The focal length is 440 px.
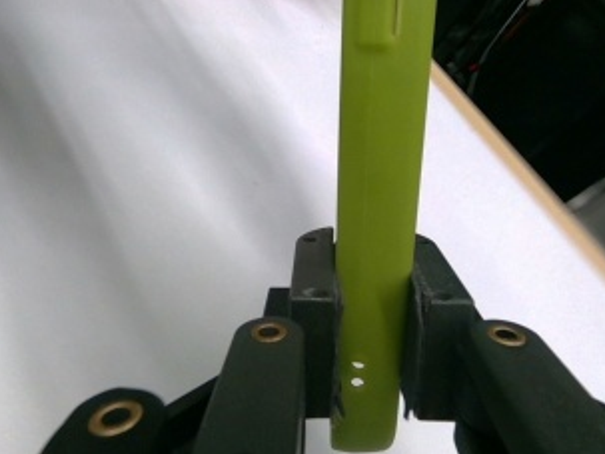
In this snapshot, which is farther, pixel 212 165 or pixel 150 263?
pixel 212 165

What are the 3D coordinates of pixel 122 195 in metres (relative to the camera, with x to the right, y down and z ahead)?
(-0.069, -0.012, 0.170)

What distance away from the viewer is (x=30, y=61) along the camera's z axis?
0.187m

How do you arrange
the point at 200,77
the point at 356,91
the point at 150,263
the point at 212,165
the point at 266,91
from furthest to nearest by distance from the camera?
1. the point at 266,91
2. the point at 200,77
3. the point at 212,165
4. the point at 150,263
5. the point at 356,91

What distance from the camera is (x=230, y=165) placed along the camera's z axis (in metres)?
0.206

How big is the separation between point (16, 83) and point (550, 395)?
0.678 feet

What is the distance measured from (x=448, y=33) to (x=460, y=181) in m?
1.213

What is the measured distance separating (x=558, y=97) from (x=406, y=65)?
136.3 cm

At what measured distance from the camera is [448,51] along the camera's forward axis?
1.405m

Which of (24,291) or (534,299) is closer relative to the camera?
(24,291)

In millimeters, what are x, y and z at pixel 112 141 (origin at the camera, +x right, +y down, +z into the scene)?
(-78, -35, 182)

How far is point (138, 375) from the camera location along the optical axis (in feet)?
0.443

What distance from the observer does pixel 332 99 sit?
0.285m

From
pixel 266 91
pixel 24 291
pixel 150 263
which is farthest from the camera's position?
pixel 266 91

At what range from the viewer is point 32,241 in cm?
14.4

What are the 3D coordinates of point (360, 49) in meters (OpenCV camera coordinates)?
(0.009, -0.029, 0.070)

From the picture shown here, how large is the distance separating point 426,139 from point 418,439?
0.704ft

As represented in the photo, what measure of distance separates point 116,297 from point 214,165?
0.079 metres

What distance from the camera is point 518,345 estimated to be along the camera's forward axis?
6.2 centimetres

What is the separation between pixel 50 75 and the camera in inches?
7.37

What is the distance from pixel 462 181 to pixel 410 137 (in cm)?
25.1

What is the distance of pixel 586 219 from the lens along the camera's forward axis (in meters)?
1.352

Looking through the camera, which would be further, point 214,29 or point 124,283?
point 214,29
